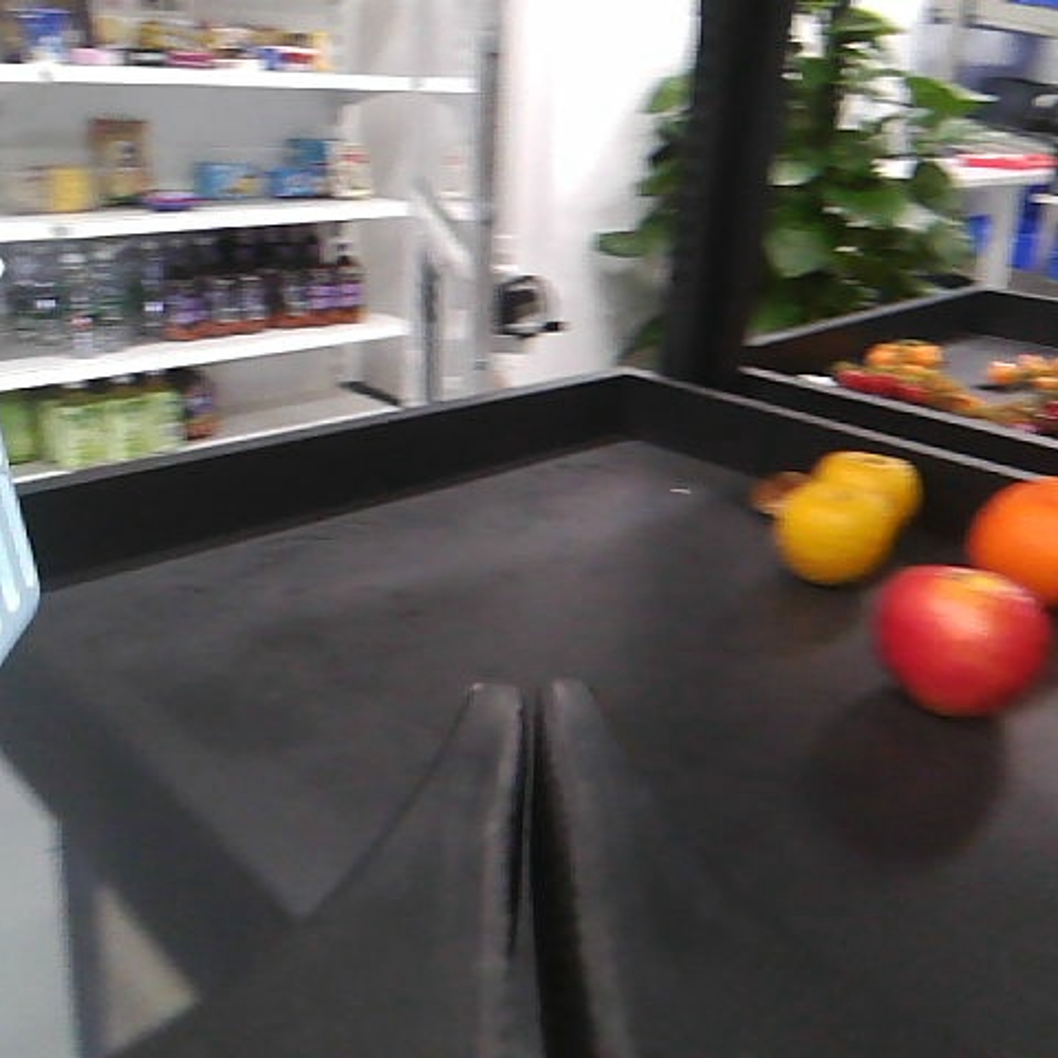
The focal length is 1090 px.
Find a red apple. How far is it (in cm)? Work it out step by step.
Position in the image: (962, 633)
Edge pixels: (943, 712), (975, 570)
Size in pixels = sqrt((975 - 943)^2 + (712 - 570)^2) = 146 px
Actual size ≈ 9.0 cm
Depth = focal length * actual size / size in pixels = 1090 * 9.0 / 146 = 67.2 cm
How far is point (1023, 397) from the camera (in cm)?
135.6
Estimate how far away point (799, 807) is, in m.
0.584
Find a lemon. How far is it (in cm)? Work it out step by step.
Position in the image: (834, 530)
Edge pixels: (774, 524), (892, 544)
Size in pixels = sqrt((892 - 774)^2 + (544 - 524)^2) = 120 px
Actual size ≈ 9.1 cm
Depth = focal length * actual size / size in pixels = 1090 * 9.1 / 120 = 82.7 cm
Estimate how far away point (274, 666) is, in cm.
69.0
